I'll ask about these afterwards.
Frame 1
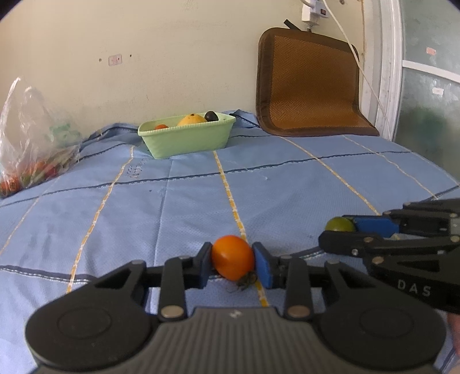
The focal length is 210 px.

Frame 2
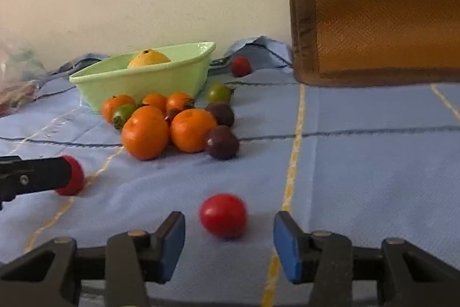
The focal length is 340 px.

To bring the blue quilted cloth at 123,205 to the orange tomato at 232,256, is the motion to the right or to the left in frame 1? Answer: Right
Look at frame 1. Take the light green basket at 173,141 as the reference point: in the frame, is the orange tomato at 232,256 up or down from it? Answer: Down
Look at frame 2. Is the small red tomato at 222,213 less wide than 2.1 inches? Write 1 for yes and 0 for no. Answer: 1
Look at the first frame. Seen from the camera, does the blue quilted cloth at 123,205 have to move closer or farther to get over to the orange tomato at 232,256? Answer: Closer
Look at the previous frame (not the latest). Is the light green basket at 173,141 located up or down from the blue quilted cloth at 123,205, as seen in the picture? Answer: Up
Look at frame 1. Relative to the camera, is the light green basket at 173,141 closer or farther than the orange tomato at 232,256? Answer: Farther
